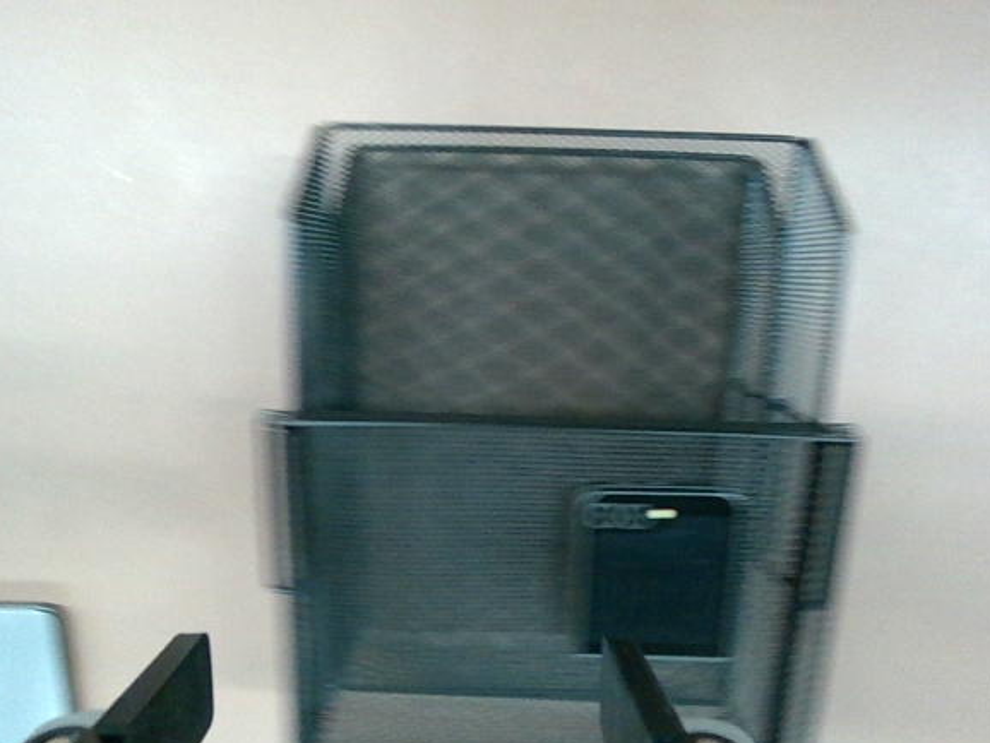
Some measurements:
Query: What lateral offset do the fingertips have to make up to be aligned with the black flip phone at pixel (658, 574), in m?
Result: right: 0.103
Query: How far must you still advance to be level with the black flip phone at pixel (658, 574), in m?
Result: 0.131
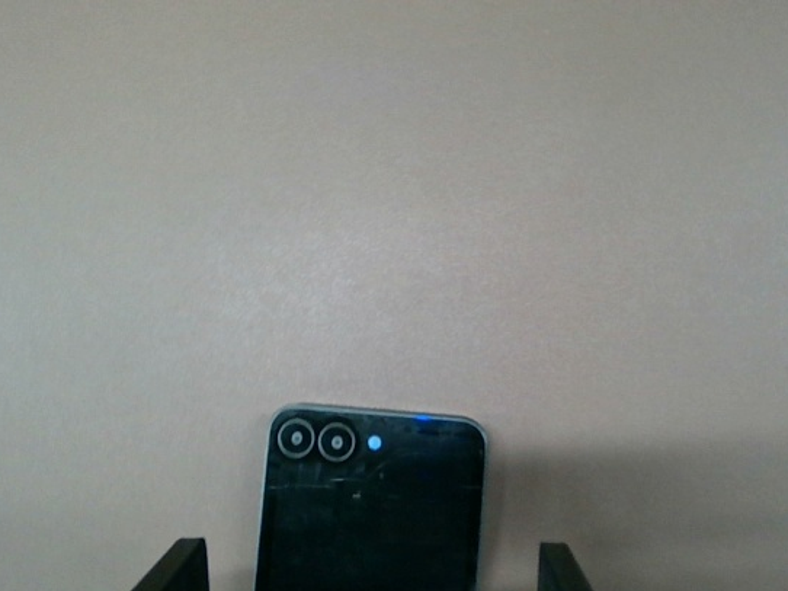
Query: What lateral offset do the fingertips have to make up to be aligned with the small squarish black flip phone at pixel (367, 552), in m?
Result: left: 0.005
Query: How far must you still advance to be level with the small squarish black flip phone at pixel (367, 552), in m?
Result: 0.017
